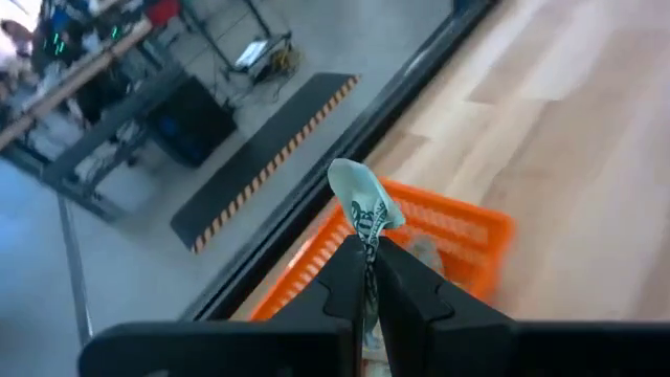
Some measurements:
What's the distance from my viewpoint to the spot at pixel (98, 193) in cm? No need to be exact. 285
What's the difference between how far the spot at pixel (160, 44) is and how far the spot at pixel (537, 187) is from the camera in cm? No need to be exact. 236
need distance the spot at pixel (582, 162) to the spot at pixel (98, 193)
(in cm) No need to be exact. 342
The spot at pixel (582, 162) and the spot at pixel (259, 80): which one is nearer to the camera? spot at pixel (582, 162)
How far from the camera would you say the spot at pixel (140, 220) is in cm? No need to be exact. 230
